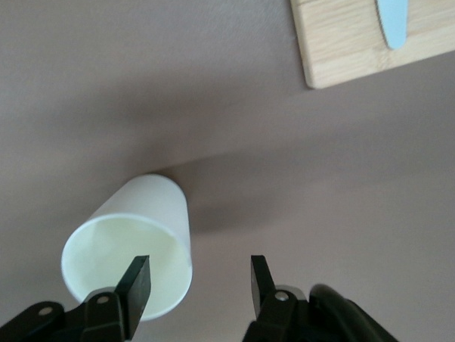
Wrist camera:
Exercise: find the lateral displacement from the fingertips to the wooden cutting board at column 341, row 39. Right: 9.2 centimetres.
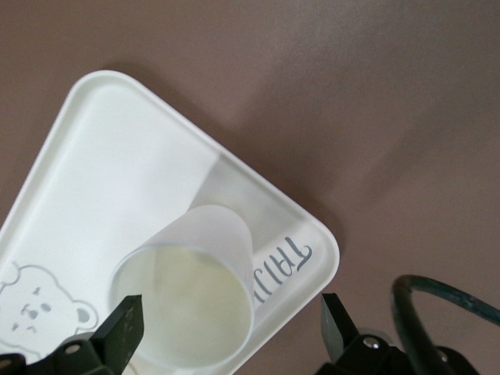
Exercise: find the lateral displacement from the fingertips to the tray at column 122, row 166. Left: 8.3 centimetres.
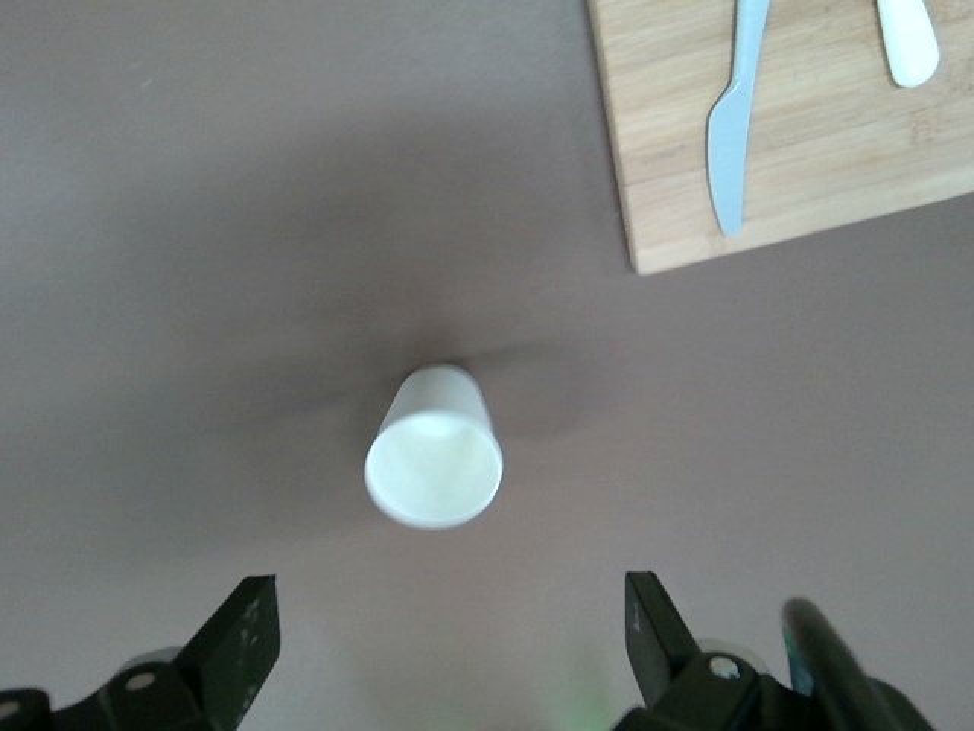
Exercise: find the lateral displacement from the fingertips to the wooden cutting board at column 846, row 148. Right: 21.4 centimetres.
